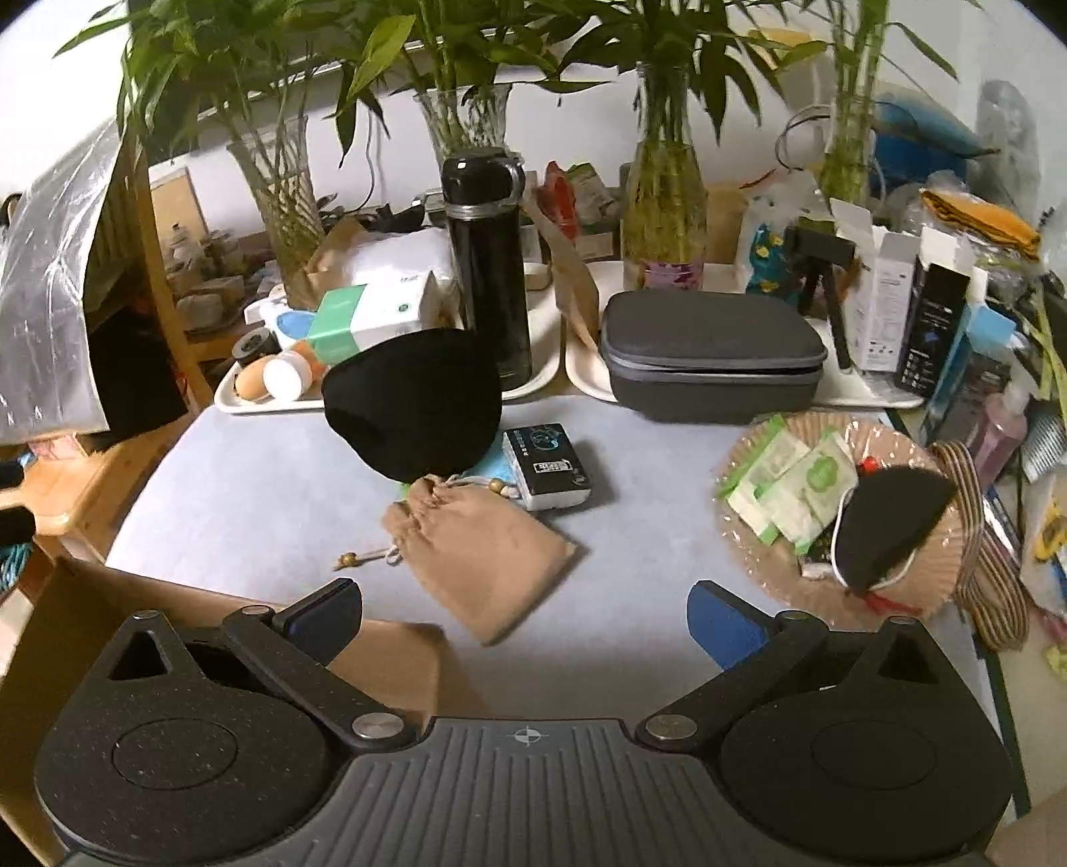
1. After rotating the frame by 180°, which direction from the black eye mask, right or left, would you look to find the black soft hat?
Right.
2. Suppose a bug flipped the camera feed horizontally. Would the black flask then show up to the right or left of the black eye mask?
Right.
